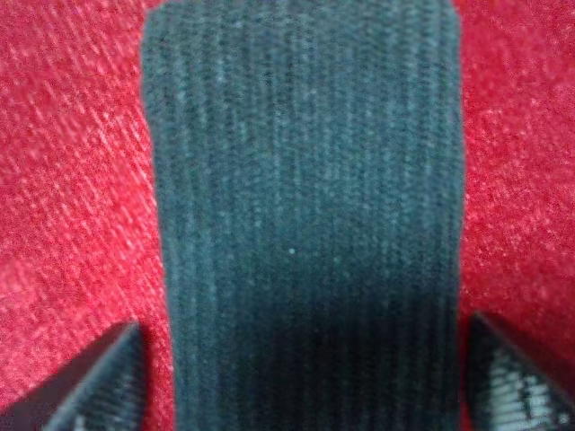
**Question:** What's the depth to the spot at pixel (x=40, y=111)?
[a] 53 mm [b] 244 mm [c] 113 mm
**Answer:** c

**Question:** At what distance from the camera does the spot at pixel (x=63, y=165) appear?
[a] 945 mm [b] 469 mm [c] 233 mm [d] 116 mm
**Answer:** d

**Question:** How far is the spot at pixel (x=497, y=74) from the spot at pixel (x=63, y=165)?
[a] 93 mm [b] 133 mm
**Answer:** a

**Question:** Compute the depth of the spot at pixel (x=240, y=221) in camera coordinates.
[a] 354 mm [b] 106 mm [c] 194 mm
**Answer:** b

